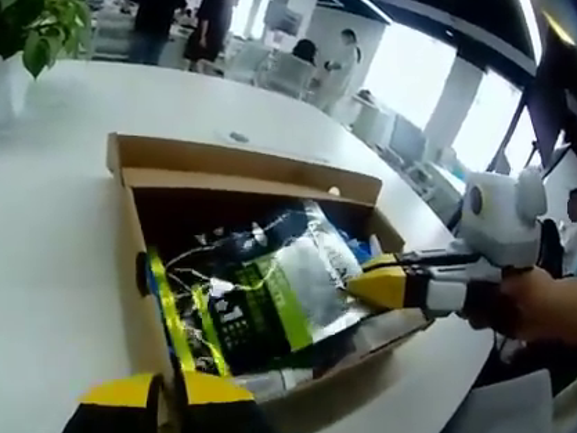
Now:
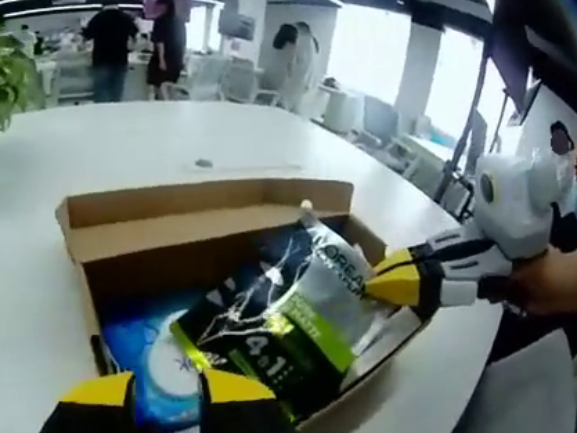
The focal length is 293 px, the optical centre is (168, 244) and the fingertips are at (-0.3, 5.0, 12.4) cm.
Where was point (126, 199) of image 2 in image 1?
[173, 148]
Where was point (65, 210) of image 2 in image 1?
[115, 145]
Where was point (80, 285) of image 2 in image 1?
[125, 211]
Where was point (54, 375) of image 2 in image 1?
[80, 307]
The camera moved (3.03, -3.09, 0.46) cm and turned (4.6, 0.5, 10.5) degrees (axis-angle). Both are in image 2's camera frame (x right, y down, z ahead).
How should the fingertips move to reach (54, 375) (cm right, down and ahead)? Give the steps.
Same point in image 1: (80, 307)
Lens distortion: too large to triangulate
Depth: about 21.8 cm
Right of the camera: about -9.7 cm
Down from the camera: about 11.2 cm
From the fingertips = (right, down, depth) - fingertips = (-9.7, 11.2, 21.8) - (-0.3, 5.0, 12.4) = (-9.4, 6.2, 9.4) cm
If I closed now, would that point be between the fingertips? no
